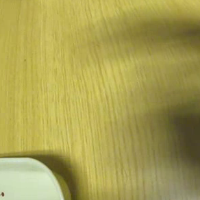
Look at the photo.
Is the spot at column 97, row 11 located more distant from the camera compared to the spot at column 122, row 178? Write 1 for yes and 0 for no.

1

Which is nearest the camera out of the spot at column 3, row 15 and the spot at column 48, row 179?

the spot at column 48, row 179

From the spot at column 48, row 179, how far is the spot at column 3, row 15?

25.1 cm

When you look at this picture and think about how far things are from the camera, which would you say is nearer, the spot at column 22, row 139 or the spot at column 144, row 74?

the spot at column 144, row 74

